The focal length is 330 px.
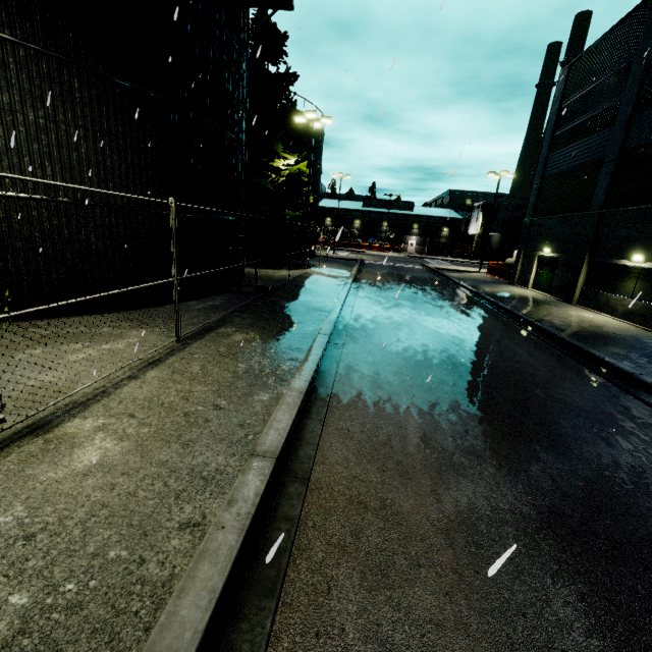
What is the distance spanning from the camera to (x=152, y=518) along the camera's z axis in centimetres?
347

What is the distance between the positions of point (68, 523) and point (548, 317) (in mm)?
18284

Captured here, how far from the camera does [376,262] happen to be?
38031 millimetres

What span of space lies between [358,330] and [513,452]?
6005 millimetres

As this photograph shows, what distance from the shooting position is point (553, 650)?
2.49 metres

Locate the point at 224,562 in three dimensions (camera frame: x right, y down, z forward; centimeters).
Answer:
(-81, 190, 262)

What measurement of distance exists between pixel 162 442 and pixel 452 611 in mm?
3808

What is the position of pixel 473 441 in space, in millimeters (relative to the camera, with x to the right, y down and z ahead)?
(2277, 1789, 5043)

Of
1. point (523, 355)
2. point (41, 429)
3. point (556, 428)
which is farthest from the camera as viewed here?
point (523, 355)

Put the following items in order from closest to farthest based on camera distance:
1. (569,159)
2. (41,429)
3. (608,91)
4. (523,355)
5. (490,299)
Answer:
(41,429) → (523,355) → (490,299) → (608,91) → (569,159)

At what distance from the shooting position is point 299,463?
4.13 meters

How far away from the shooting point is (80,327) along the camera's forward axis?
26.3ft

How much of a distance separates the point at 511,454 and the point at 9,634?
5.64m

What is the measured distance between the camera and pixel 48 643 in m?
2.41

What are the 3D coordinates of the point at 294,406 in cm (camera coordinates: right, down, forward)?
(-48, 124, 500)

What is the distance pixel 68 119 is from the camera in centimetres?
776

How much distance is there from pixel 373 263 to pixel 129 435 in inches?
1334

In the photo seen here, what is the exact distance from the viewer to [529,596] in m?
2.86

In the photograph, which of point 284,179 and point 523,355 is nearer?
point 523,355

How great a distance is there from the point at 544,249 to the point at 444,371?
67.7 ft

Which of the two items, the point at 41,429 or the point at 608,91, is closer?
the point at 41,429

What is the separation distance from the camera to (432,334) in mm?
10625

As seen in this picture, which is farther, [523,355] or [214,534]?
[523,355]
